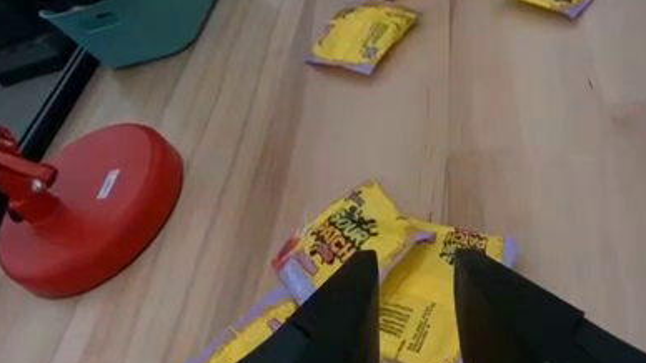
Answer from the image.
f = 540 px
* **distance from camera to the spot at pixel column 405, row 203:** 12.4in
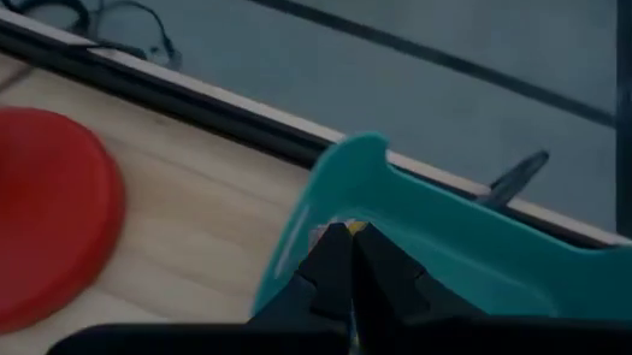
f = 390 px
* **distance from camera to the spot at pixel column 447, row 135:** 52.1in
